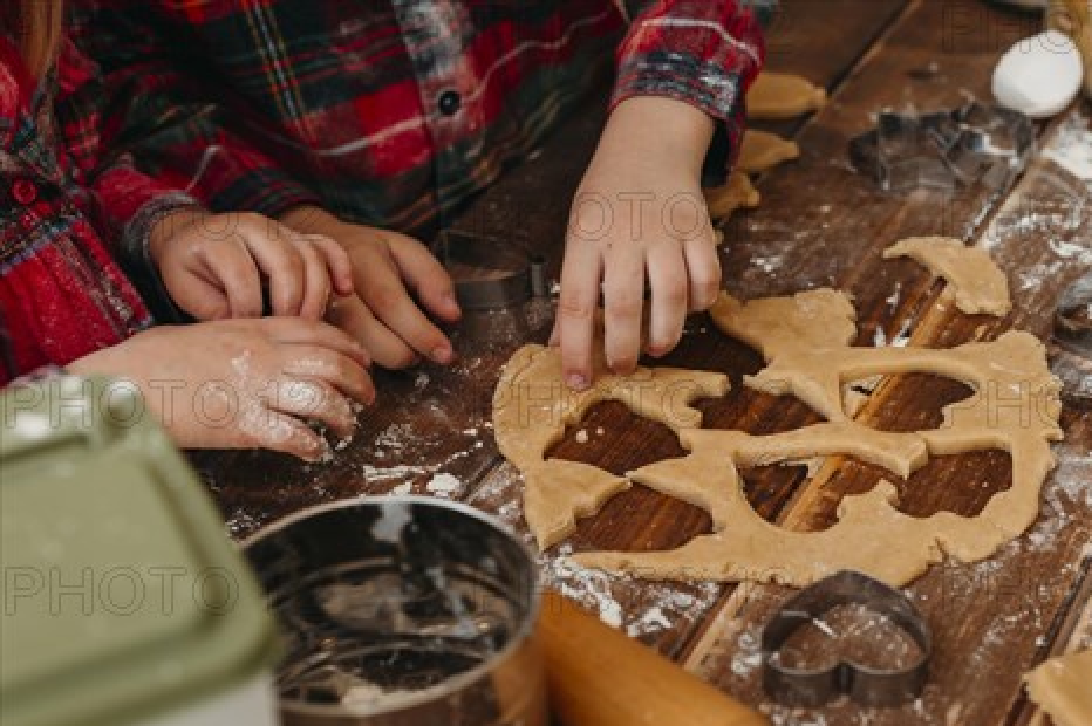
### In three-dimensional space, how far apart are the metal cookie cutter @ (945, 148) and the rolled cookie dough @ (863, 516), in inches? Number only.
12.3

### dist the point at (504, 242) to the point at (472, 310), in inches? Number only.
2.5

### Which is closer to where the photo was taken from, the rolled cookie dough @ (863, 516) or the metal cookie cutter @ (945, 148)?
rolled cookie dough

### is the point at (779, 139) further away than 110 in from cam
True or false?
False.

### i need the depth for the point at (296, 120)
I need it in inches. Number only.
48.8

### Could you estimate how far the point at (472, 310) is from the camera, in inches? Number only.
44.1

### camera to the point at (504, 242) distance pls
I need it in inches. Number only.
46.1

